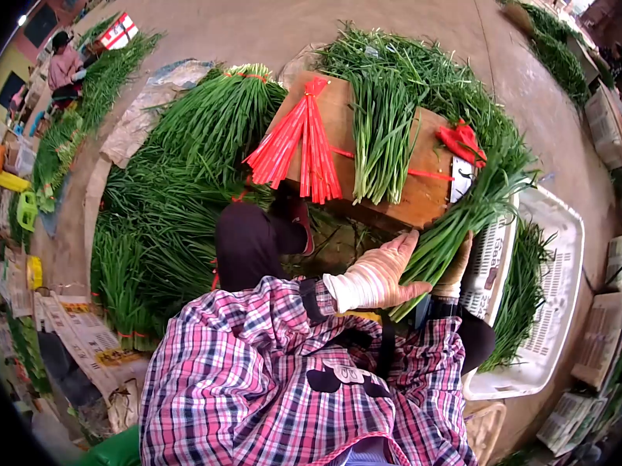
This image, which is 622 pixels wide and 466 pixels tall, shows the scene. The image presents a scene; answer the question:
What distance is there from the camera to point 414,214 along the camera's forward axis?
550 millimetres

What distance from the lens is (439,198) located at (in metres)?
0.552

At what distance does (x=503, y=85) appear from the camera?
0.896 meters

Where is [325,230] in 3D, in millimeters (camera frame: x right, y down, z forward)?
(50, -8, 853)

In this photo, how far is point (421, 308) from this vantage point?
36.4 cm

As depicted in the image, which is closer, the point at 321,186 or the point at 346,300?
the point at 346,300

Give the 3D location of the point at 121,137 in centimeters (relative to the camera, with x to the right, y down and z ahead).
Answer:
(-79.5, -37.5, 69.1)

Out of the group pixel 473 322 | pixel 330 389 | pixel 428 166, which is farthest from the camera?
pixel 428 166

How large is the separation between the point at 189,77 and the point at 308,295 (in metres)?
1.092

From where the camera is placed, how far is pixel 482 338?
366 mm

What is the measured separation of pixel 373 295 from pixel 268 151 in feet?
1.457

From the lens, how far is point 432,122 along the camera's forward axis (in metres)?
0.573

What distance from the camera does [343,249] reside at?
844 millimetres

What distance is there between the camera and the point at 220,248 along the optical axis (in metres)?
0.432

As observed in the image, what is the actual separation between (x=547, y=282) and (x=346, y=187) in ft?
3.041

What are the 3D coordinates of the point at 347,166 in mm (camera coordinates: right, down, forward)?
(90, -164, 572)

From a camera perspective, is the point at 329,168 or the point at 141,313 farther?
the point at 141,313

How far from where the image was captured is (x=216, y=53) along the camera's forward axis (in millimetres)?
1046

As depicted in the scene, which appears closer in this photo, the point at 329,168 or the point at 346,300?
the point at 346,300

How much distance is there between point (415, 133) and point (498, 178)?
29.0 cm

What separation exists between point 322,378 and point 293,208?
0.594 metres

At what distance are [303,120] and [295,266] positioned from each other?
493 mm

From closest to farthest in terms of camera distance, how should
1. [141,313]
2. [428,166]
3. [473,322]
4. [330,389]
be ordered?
1. [330,389]
2. [473,322]
3. [428,166]
4. [141,313]
